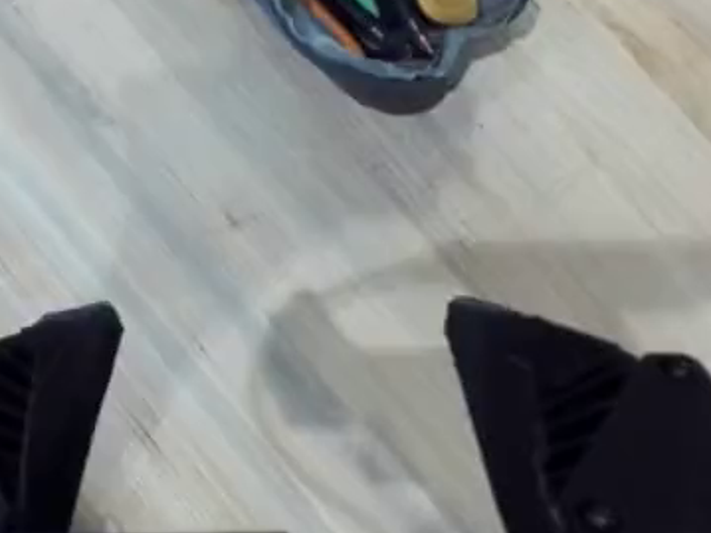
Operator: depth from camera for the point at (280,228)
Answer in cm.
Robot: 40.2
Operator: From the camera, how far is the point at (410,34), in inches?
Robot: 14.1
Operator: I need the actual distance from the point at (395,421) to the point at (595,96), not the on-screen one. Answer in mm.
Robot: 198
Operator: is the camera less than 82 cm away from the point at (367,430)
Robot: yes
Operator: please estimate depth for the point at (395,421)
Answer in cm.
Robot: 40.3
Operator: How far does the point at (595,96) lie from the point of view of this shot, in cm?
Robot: 38.0
